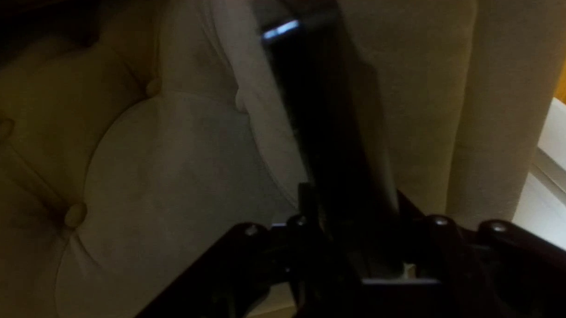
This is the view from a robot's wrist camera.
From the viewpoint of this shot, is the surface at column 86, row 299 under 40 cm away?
Yes.
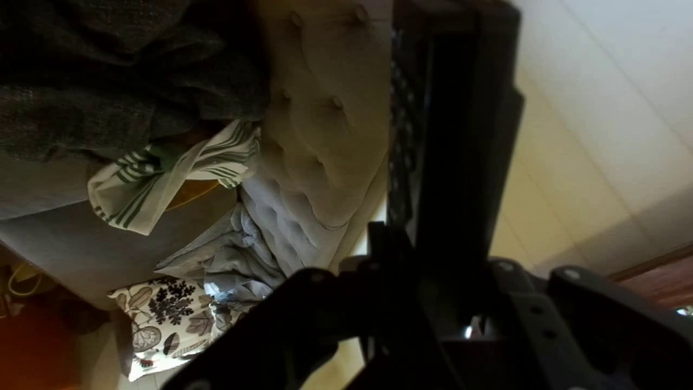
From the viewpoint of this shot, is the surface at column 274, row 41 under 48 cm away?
No.
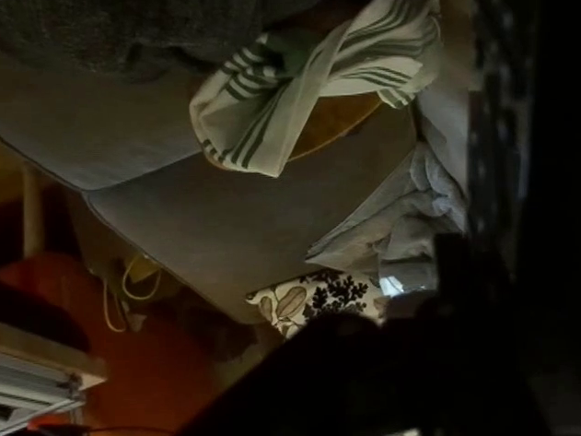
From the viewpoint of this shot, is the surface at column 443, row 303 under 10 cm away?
No.
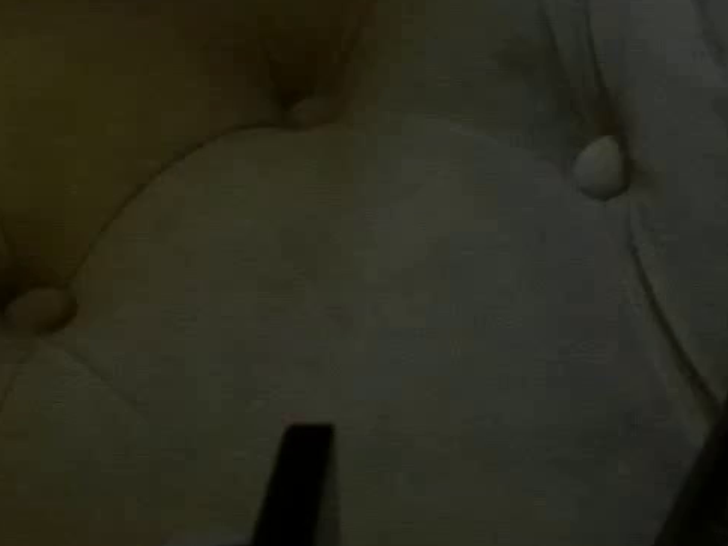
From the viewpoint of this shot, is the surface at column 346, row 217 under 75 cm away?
Yes.
